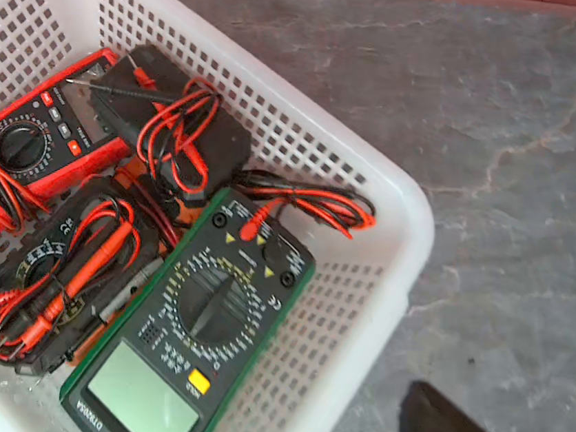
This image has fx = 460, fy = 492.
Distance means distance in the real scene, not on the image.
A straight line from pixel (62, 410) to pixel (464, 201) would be 35.1 cm long.
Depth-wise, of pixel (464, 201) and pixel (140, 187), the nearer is pixel (140, 187).
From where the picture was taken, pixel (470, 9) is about 49.0 cm away.
